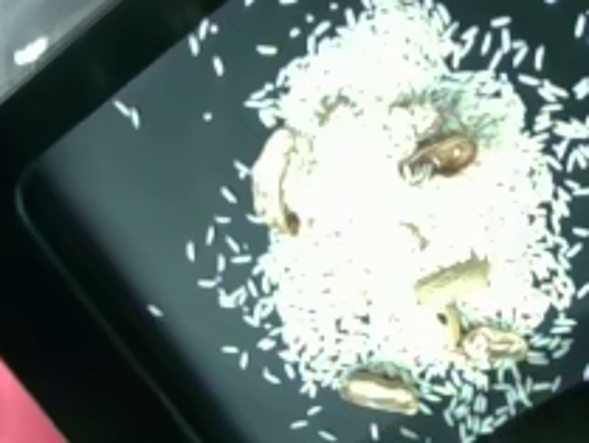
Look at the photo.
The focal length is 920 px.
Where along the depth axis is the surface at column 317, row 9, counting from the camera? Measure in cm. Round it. 29 cm
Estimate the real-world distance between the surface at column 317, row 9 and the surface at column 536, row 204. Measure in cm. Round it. 9 cm
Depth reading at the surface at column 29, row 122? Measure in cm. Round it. 32 cm
